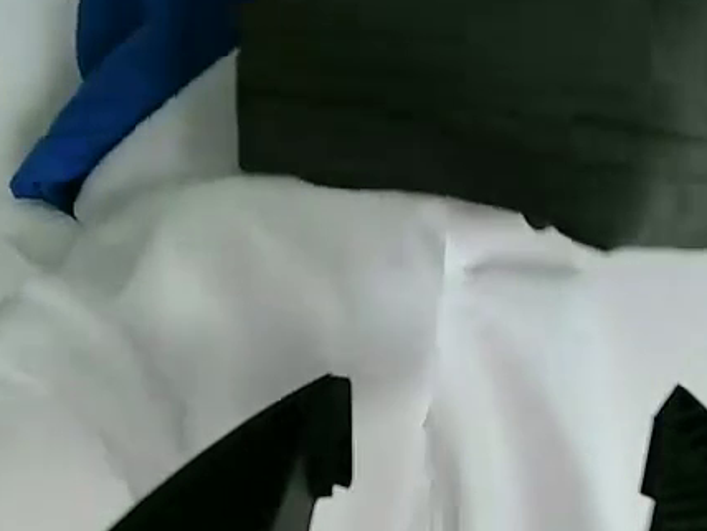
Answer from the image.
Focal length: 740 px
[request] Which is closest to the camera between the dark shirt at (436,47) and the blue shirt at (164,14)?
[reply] the dark shirt
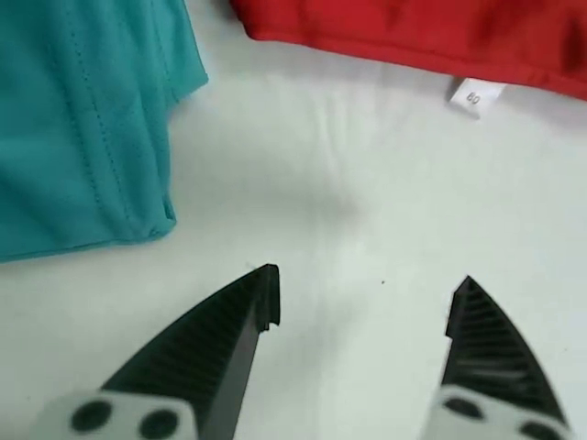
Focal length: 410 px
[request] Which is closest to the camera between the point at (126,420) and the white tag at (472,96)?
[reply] the point at (126,420)
